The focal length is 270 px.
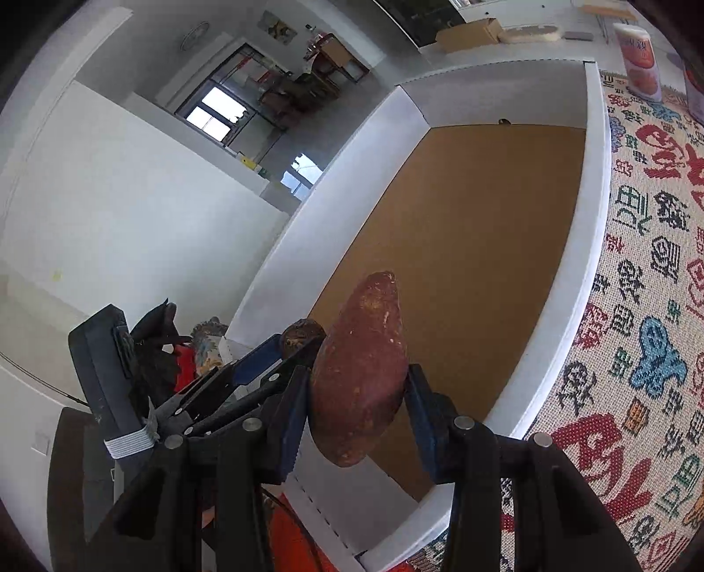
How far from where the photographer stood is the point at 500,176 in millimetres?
244

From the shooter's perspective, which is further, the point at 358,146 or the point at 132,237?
the point at 132,237

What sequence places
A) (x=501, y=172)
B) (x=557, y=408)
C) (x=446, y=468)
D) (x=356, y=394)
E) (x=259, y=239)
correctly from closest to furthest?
(x=446, y=468), (x=356, y=394), (x=557, y=408), (x=501, y=172), (x=259, y=239)

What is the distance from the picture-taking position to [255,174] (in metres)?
2.816

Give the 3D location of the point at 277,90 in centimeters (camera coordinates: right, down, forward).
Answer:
(-136.0, -365.3, 346.9)

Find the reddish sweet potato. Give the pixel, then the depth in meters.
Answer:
[359, 369], 0.103 meters

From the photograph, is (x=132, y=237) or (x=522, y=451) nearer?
(x=522, y=451)

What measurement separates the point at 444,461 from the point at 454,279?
0.646 ft

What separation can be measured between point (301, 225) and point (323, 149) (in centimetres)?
249.7

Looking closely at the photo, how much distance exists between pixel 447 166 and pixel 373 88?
307.7cm

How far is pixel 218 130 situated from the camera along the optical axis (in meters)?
3.676

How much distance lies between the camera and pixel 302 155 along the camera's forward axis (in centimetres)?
270.3

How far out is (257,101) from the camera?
3778 mm

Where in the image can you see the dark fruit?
(302, 336)

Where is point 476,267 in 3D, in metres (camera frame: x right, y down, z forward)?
(0.109, -0.032, 0.228)

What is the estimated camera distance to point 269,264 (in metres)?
0.303

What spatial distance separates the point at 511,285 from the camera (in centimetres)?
20.0

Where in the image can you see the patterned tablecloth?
[651,273]

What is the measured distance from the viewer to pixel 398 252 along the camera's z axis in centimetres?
29.9

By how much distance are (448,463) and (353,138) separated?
1.193 feet
